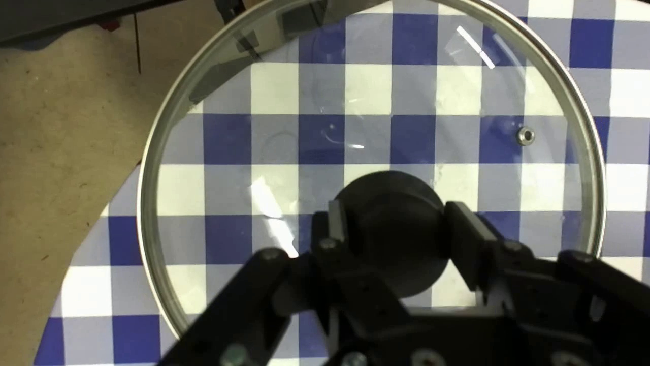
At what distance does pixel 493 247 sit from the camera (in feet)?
0.418

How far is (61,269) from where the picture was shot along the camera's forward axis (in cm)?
105.2

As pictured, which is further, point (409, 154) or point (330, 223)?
point (409, 154)

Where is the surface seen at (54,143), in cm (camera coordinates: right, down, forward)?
(-74.1, -11.2, 102.0)

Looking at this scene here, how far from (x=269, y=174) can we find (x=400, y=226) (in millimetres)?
191

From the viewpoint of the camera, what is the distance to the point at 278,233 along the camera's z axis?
1.072 feet

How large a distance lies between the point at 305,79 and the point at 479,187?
18.1cm

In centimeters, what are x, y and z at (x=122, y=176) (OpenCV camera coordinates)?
(-56.4, -2.2, 103.9)

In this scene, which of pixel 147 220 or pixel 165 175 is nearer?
pixel 147 220

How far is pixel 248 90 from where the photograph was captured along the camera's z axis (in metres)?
0.316

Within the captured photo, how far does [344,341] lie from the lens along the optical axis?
4.04 inches

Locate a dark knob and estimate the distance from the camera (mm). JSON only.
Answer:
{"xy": [396, 274], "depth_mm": 151}

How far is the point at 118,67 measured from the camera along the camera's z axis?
1012 mm

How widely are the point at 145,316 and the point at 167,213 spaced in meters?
0.094

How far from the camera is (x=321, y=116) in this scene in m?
0.321

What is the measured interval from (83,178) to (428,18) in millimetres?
1050

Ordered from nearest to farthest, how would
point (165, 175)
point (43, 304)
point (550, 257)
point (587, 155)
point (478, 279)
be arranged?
1. point (478, 279)
2. point (587, 155)
3. point (165, 175)
4. point (550, 257)
5. point (43, 304)

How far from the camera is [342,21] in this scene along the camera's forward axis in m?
0.317
